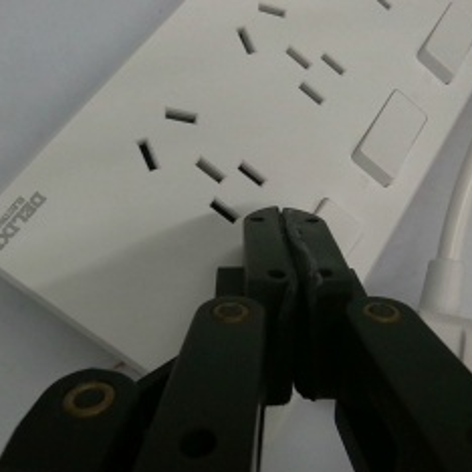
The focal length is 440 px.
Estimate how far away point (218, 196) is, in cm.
11.3
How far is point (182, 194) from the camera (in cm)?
11.1
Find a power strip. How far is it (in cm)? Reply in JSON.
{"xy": [283, 103], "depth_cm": 12.4}
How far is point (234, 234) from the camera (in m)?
0.113
